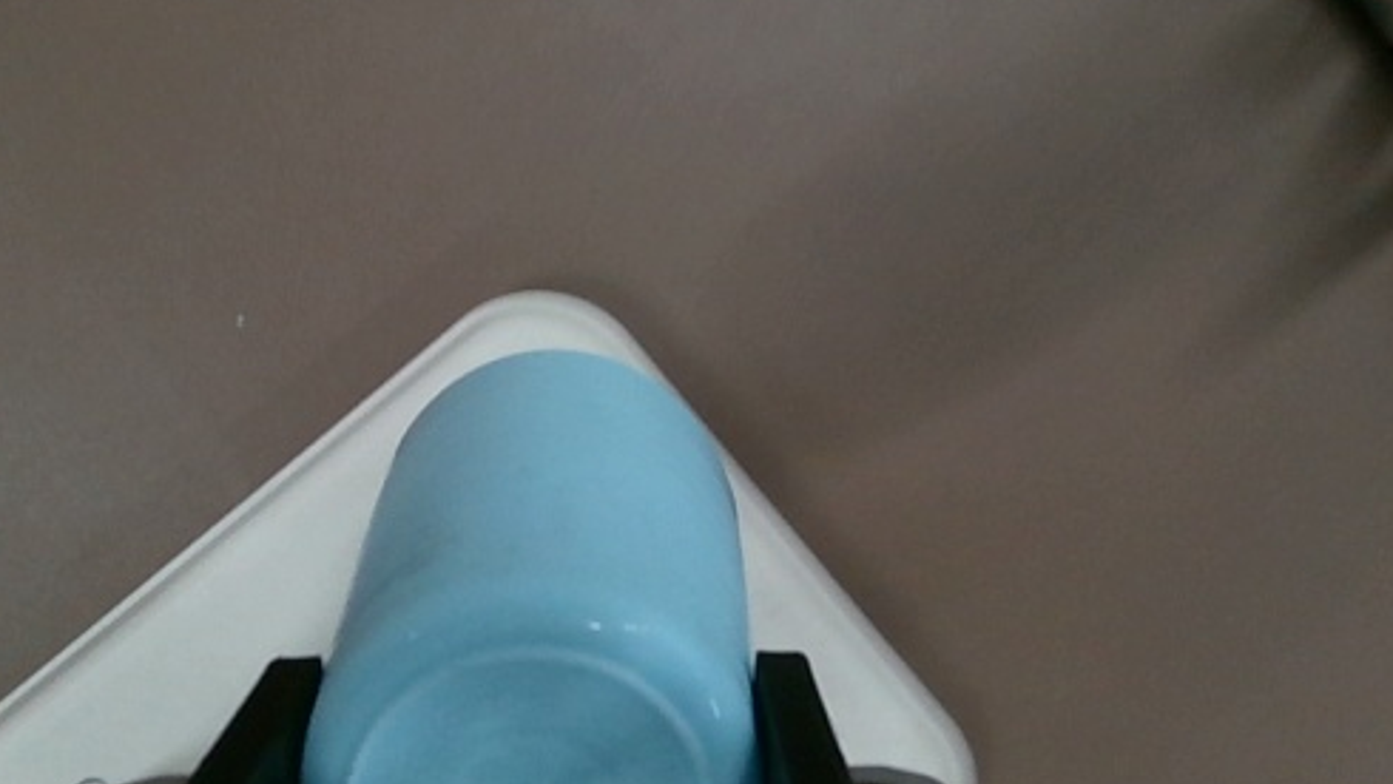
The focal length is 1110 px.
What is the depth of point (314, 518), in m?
0.332
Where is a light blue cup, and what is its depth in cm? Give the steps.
Location: (533, 751)
Edge pixels: (334, 654), (749, 654)
Size in the image = 749 − 334 = 415 px
True size ≈ 5.2 cm
Depth = focal length × true size / size in the image = 1110 × 5.2 / 415 = 13.9 cm
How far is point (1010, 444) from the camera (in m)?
0.333
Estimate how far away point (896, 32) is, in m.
0.324
